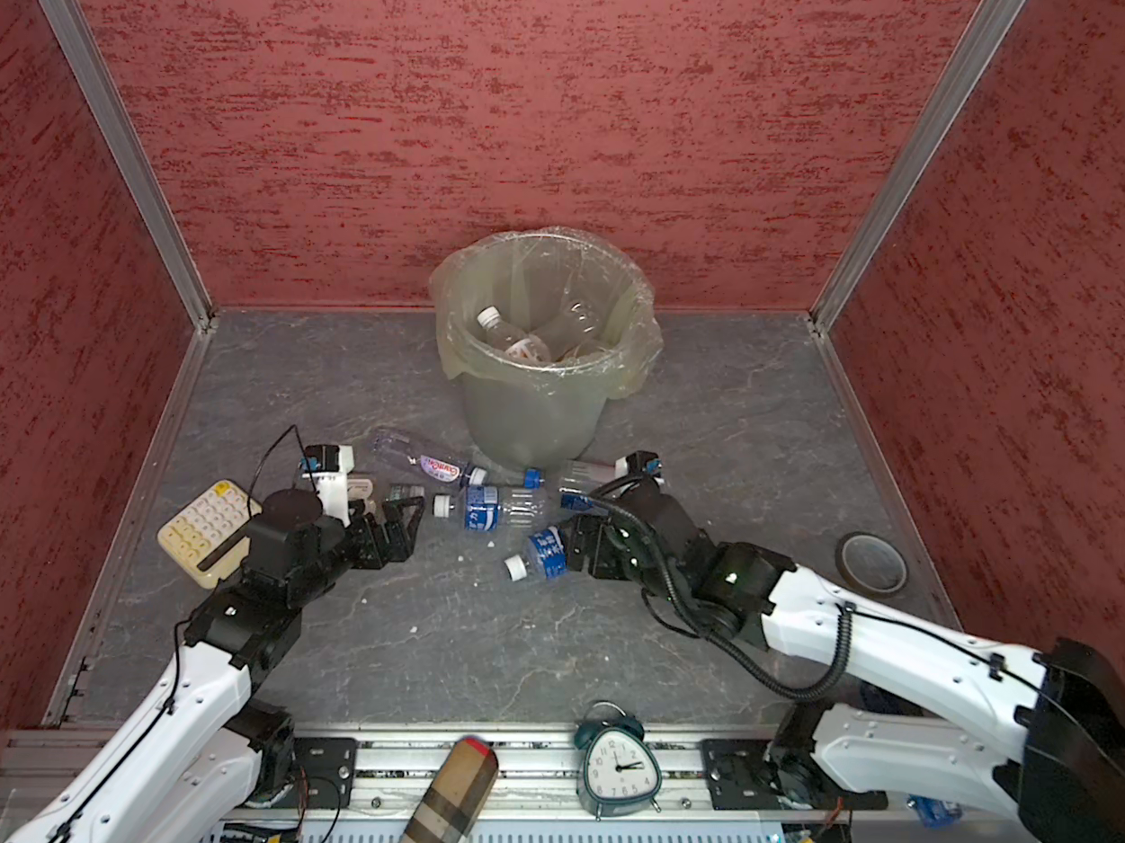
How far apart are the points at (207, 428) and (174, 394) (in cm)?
15.7
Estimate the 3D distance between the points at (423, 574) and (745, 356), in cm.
69.5
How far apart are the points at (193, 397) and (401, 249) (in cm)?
44.5
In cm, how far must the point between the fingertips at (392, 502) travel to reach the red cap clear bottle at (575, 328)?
37.0
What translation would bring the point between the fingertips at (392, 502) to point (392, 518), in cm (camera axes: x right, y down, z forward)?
1.4, -0.2, -9.5
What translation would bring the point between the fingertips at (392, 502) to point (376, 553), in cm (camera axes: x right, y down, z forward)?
-0.3, 3.5, -10.4
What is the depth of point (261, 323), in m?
1.23
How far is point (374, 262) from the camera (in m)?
1.19
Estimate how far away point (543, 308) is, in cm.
103.0
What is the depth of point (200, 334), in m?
1.28
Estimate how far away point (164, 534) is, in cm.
93.5
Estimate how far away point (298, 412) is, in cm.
109.9
